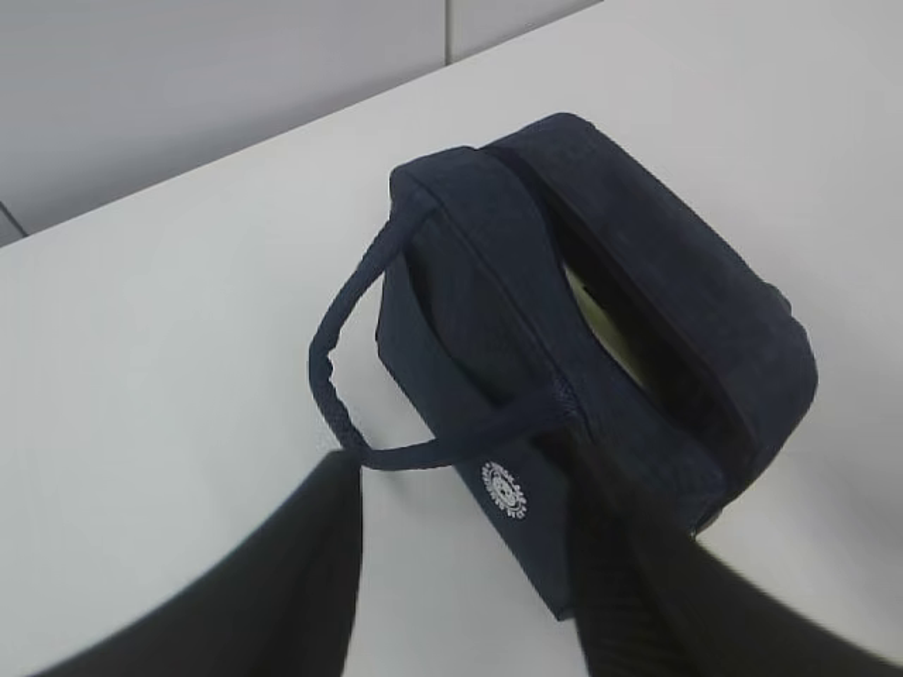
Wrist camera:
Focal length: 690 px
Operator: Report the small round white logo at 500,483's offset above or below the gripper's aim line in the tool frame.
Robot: 142 millimetres down
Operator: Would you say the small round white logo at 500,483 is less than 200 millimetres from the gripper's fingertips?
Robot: No
